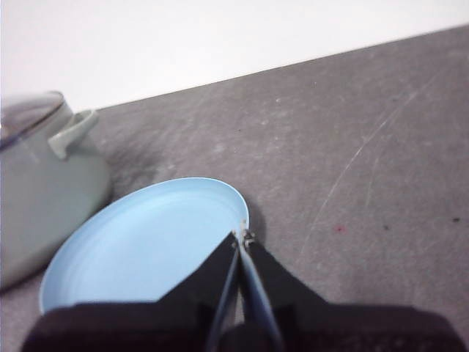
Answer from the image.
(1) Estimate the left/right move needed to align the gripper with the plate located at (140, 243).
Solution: 4.0 in to the left
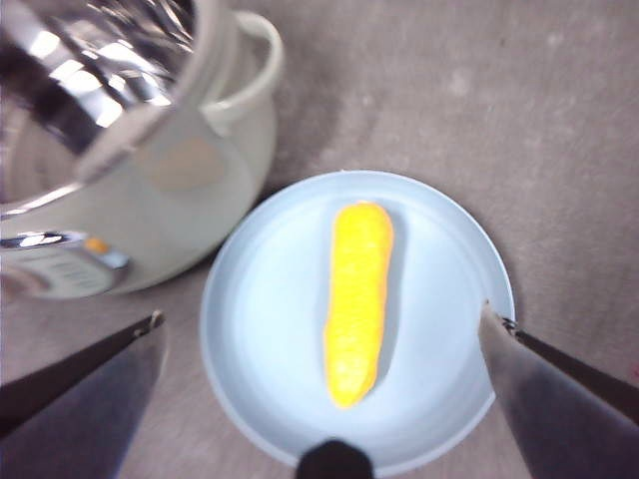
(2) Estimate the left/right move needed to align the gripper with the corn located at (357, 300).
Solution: 0.8 in to the right
